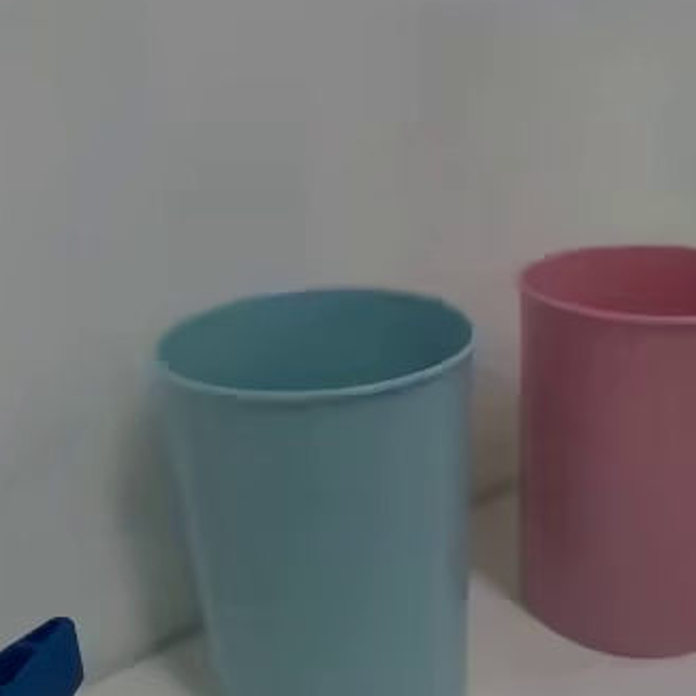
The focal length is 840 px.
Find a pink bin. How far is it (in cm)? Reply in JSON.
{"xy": [647, 417], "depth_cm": 45.4}
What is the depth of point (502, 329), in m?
0.650
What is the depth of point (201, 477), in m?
0.393
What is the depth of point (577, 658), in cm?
52.3
